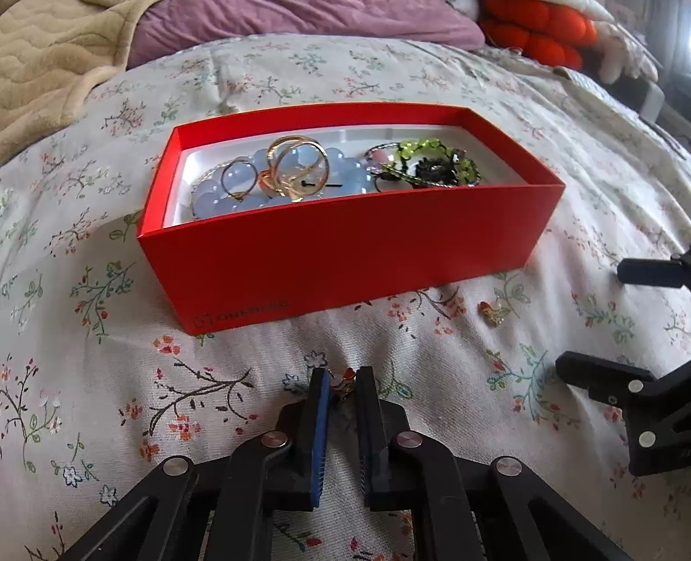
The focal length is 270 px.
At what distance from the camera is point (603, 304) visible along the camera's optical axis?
0.448 feet

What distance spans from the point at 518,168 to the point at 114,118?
402 mm

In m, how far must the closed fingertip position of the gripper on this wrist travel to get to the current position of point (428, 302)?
0.047

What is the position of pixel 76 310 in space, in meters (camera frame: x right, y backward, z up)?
(-0.138, -0.117, -0.011)

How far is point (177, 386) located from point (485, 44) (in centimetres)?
89.6

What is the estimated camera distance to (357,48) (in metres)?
0.356

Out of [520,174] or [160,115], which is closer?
[520,174]

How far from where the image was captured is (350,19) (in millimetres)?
439

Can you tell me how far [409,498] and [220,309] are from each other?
0.306ft

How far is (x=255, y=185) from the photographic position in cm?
12.5

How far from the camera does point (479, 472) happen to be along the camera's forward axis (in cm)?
6.6

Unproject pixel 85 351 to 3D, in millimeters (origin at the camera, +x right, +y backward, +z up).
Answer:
(-119, -105, -28)

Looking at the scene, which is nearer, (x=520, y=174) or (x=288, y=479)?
(x=288, y=479)

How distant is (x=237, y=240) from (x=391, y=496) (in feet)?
0.281

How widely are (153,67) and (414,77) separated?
14.64 inches

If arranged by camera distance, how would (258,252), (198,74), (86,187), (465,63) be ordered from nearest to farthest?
(258,252)
(86,187)
(198,74)
(465,63)

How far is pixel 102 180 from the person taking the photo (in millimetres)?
187

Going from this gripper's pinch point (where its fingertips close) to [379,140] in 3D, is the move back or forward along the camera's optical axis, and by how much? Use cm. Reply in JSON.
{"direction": "forward", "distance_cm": 2.8}

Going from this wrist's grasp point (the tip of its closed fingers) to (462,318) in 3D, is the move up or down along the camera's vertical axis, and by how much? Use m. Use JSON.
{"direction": "up", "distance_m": 0.022}

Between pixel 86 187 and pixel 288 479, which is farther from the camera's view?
pixel 86 187

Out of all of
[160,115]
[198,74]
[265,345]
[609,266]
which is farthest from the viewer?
[198,74]

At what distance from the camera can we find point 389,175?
13.5 centimetres

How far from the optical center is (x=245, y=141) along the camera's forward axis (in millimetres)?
146

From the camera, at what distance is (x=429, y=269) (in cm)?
13.3

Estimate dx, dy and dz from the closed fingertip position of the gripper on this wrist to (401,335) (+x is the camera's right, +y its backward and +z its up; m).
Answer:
(0.023, 0.007, 0.016)

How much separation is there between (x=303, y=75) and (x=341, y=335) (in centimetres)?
33.5

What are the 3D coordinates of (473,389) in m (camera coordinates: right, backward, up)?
(0.049, -0.109, -0.039)
